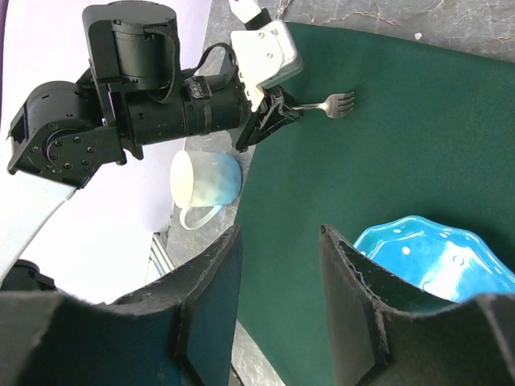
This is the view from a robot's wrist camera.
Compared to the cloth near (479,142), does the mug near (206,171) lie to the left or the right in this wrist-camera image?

left

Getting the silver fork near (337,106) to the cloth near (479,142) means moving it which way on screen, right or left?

right

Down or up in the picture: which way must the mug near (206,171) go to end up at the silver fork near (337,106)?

up

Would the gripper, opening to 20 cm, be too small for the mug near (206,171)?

no

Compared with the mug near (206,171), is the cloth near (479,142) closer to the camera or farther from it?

closer

